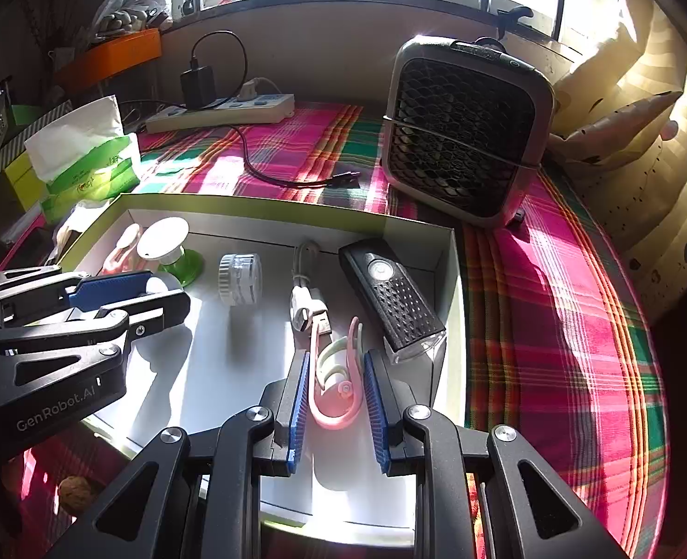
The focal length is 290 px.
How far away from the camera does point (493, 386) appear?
0.13 meters

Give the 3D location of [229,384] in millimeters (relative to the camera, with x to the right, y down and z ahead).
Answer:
(-54, 50, 121)

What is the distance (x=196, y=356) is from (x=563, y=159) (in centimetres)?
52.6

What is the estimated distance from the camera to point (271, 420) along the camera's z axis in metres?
0.07

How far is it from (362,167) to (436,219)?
9.3cm

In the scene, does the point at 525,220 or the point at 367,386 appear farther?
the point at 525,220

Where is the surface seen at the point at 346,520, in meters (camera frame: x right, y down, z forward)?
(0.002, 0.097, 0.086)

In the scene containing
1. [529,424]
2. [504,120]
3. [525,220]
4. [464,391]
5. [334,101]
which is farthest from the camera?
[334,101]

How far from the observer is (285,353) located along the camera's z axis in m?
0.13

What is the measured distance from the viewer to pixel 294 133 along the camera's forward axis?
31.2 centimetres

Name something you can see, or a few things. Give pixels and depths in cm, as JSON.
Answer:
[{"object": "black torch", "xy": [392, 295], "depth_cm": 13.1}, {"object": "shallow box", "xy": [448, 301], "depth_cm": 13.0}, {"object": "pink clip", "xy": [333, 394], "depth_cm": 10.8}, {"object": "plaid cloth", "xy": [545, 301], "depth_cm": 16.4}]

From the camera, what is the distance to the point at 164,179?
0.24m

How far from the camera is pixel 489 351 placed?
0.459 feet

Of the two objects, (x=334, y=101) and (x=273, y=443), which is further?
(x=334, y=101)

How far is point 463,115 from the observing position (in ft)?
0.50

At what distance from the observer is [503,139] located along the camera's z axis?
145 mm

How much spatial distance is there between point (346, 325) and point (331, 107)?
384 millimetres

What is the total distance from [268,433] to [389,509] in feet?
0.22
